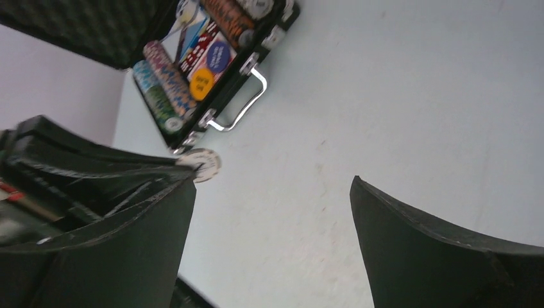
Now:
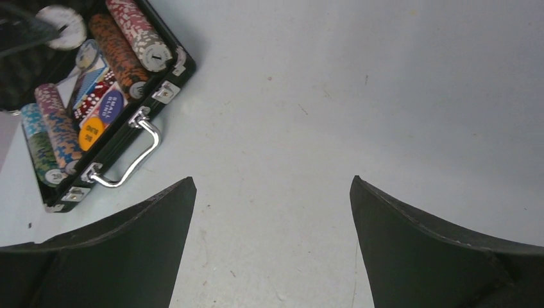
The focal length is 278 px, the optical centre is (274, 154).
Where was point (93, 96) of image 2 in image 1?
[198, 48]
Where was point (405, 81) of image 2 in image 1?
out of view
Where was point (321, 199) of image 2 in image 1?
[446, 129]
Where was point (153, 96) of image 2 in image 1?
[263, 42]
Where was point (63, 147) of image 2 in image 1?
[180, 97]
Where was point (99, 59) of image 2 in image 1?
[199, 12]
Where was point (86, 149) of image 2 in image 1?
[200, 97]
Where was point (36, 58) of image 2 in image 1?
[141, 17]
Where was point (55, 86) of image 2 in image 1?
[160, 42]
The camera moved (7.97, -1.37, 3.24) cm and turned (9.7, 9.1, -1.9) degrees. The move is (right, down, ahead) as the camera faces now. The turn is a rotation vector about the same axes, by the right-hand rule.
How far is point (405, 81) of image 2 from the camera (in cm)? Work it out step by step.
Same point in image 1: out of view, so can't triangulate
Estimated depth: about 24.9 cm
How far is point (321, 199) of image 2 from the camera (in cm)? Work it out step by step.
Same point in image 1: (446, 129)
Lens distortion: small
Without the rotation = (446, 129) rotated by (-9.7, -9.1, 1.9) degrees = (390, 181)
Disparity in x = 390 - 321 = 69 px
Pixels from centre = 390 - 274 = 116 px
Depth = (focal length * move right - pixels from centre * move ahead) / disparity = (278 * 7.97 - 116 * 3.24) / 69 = (2215.66 - 375.84) / 69 = 1839.82 / 69 = 26.7 cm
